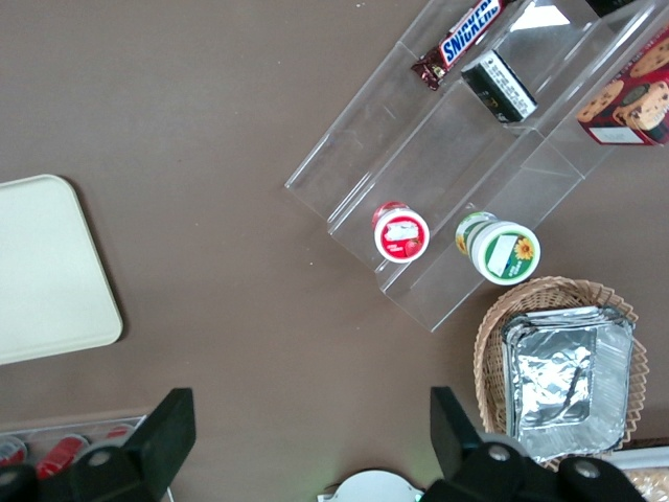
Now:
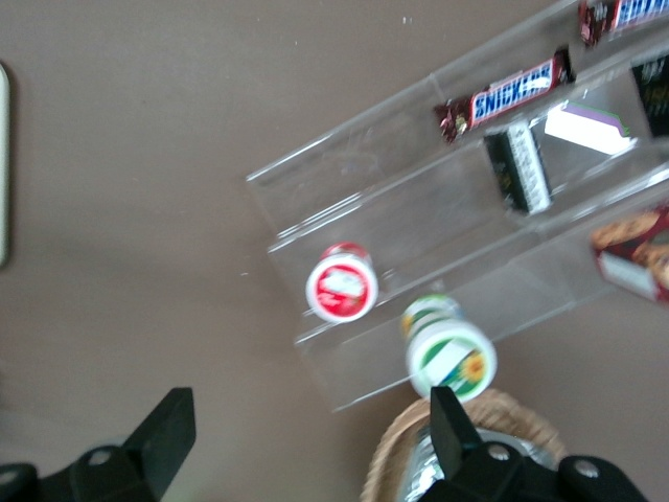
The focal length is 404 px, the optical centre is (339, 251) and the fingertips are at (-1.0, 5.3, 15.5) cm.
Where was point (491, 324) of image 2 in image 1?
[525, 218]
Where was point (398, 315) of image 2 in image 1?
[452, 240]
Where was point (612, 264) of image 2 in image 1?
[601, 133]
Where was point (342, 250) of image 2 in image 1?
[387, 209]
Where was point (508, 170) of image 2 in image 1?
[492, 95]
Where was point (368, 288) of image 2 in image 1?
[421, 227]
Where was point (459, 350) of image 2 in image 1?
[508, 241]
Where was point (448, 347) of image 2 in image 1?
[499, 242]
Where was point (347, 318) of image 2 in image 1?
[415, 256]
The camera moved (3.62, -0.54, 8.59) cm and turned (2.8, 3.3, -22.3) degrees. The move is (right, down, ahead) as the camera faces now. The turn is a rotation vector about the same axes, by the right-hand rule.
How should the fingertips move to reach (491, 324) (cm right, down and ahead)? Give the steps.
Match in image 1: (525, 218)
Lens distortion: small
Without the rotation = (525, 218) rotated by (-2.8, -3.3, 22.3) degrees = (493, 305)
Parallax in y = 305 - 324 = -19 px
Pixels from centre = 305 - 251 = 54 px
Depth = (focal length · move down - pixels from centre · move ahead) / parallax = (404 · (-0.54) - 54 · 8.59) / (-19) = (-218.16 - 463.86) / (-19) = -682.02 / (-19) = 35.9 cm
Right of the camera = (x - centre x) · depth / focal length = (491 - 339) · 35.9 / 404 = 13.5 cm
Down from the camera = (y - centre y) · depth / focal length = (324 - 251) · 35.9 / 404 = 6.5 cm
From the fingertips = (right, down, depth) - fingertips = (13.5, 6.5, 35.9) - (-1.0, 5.3, 15.5) = (14.5, 1.2, 20.4) cm
Between the fingers? no
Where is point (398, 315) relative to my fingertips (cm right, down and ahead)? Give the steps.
Match in image 1: (452, 240)
Lens distortion: small
Without the rotation = (452, 240) rotated by (-2.8, -3.3, 22.3) degrees = (420, 298)
Parallax in x = 420 - 398 = 22 px
Pixels from centre = 420 - 339 = 81 px
Depth = (focal length · move right - pixels from centre · move ahead) / parallax = (404 · 3.62 - 81 · 8.59) / 22 = (1462.48 - 695.79) / 22 = 766.69 / 22 = 34.8 cm
Right of the camera = (x - centre x) · depth / focal length = (398 - 339) · 34.8 / 404 = 5.1 cm
Down from the camera = (y - centre y) · depth / focal length = (315 - 251) · 34.8 / 404 = 5.5 cm
From the fingertips = (right, down, depth) - fingertips = (5.1, 5.5, 34.8) - (-1.0, 5.3, 15.5) = (6.1, 0.2, 19.3) cm
Between the fingers? no
